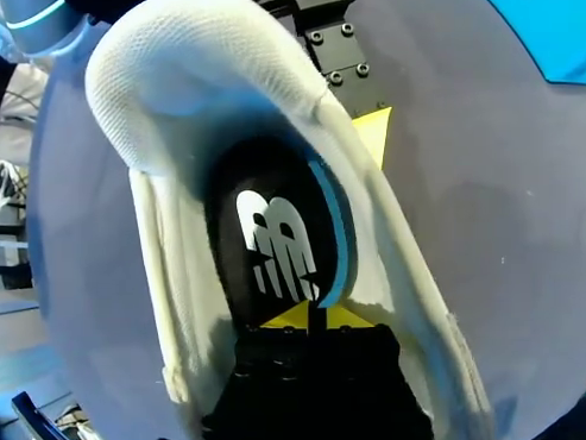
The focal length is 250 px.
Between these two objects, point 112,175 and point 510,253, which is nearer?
point 510,253

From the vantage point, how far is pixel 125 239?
0.160 meters

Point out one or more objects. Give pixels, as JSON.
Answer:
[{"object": "dark insole", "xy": [279, 240]}]

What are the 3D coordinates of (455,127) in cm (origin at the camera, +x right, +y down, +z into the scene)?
(10.6, -6.1, 13.1)

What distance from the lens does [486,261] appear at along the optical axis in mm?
124

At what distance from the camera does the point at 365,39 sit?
14.3 cm

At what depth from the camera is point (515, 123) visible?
12.3cm

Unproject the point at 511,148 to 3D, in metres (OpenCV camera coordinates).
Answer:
(0.157, -0.051, 0.124)

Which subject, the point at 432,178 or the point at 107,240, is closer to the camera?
the point at 432,178

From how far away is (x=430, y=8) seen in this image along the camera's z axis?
13.7 cm

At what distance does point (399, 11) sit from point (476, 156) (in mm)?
139

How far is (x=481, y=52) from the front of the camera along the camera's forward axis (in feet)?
0.423

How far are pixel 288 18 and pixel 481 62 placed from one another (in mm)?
164

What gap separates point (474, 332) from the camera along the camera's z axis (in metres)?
0.122

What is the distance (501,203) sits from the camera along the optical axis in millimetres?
124

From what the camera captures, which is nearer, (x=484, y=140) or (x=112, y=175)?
(x=484, y=140)

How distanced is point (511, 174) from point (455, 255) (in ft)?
0.249

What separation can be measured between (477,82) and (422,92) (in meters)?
0.055
